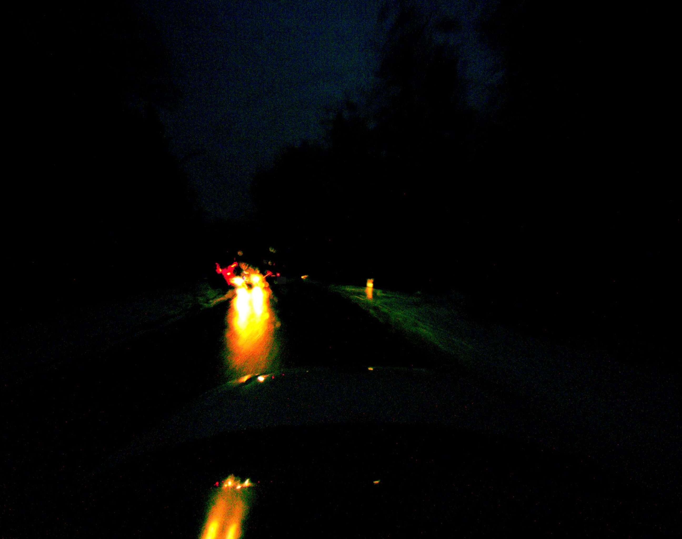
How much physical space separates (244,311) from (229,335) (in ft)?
13.2

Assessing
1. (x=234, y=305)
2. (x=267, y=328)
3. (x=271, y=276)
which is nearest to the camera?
(x=267, y=328)

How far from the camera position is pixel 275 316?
29.1 ft

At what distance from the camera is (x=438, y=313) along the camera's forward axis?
10.4 metres

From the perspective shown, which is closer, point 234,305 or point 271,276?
point 234,305

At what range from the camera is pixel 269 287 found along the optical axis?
2851cm

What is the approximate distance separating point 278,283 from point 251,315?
20.1 meters

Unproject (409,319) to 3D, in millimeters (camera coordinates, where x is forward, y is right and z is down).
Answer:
(8002, 1992, 1579)

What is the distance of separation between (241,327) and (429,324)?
5.43m

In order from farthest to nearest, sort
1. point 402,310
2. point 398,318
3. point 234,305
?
point 234,305
point 402,310
point 398,318

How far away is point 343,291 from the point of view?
16196 millimetres

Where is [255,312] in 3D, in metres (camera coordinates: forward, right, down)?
(10.03, -3.53, 1.72)

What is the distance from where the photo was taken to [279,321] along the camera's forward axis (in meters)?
7.83

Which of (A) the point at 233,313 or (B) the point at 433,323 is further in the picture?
(A) the point at 233,313

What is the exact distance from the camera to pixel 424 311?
34.5 ft

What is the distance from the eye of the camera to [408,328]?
645 cm

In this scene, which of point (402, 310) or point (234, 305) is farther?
point (234, 305)

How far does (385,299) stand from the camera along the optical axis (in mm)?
13169

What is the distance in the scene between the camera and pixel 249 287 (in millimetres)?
26094

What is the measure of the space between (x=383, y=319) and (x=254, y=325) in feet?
12.2

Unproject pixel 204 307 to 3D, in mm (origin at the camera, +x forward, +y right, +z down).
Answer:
(10985, -6088, 1682)

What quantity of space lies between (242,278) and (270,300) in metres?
14.0

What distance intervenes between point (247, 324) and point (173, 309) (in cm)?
598
